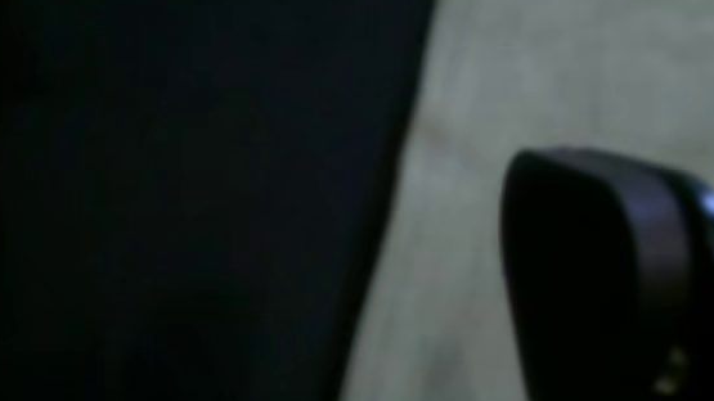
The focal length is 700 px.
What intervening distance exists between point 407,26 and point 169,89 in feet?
0.247

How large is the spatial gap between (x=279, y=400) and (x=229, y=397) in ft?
0.046

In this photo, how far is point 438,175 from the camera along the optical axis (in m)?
0.214

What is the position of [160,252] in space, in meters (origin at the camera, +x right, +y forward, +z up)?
(-0.056, 0.191, -0.015)

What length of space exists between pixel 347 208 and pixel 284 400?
5.8 centimetres

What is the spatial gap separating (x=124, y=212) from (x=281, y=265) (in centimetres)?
4.7

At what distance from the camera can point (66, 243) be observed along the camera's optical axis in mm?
186

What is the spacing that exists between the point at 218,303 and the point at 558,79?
0.413 ft

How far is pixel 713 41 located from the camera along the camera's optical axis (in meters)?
0.243

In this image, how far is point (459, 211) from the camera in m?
0.213

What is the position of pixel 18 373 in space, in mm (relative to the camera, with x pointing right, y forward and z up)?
(-91, 176, -46)

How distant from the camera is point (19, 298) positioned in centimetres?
18.0

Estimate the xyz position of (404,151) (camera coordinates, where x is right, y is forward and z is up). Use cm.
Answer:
(1.3, 21.3, 1.5)

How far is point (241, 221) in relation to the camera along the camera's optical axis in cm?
19.9

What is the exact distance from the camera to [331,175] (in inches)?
8.14

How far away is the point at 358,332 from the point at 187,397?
5.1cm

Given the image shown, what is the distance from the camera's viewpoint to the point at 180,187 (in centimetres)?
19.7

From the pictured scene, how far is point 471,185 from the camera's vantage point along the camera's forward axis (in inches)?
8.49
